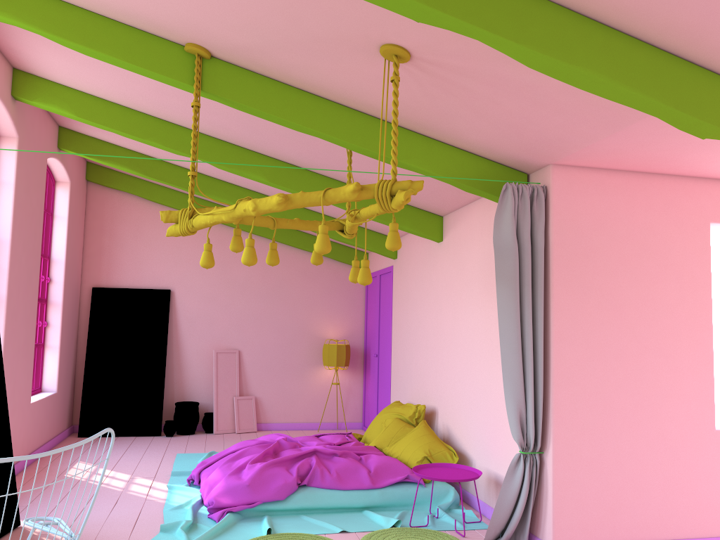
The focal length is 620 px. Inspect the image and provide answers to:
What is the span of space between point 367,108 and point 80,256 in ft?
21.2

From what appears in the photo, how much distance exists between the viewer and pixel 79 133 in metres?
7.95

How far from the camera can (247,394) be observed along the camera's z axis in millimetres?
9977

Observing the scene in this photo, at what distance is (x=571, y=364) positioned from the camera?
15.3ft

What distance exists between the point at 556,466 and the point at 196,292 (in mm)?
6816

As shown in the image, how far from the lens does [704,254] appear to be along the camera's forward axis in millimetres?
4987

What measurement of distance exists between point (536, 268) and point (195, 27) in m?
2.97

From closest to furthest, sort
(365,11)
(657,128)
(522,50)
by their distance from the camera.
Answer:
(522,50), (365,11), (657,128)

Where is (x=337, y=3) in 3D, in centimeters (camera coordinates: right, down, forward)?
(-12, -151, 343)

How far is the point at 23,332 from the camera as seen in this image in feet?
22.4

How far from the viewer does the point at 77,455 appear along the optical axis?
25.4 ft

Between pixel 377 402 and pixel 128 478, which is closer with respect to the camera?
pixel 128 478

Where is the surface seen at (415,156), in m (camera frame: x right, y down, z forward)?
(0.44, -0.94, 4.86)

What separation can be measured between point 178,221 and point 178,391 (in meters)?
5.99

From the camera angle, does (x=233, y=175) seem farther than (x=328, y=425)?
No

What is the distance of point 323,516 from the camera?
5.47 metres

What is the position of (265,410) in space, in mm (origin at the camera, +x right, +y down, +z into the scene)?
(-1520, 2139, 10021)

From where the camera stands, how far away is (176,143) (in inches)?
253

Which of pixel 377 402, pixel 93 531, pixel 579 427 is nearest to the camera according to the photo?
pixel 579 427

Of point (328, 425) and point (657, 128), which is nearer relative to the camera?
point (657, 128)

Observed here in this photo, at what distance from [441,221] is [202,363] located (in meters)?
4.87

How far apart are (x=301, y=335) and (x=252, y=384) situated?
1112 millimetres

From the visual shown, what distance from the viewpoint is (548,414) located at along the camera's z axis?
464 centimetres
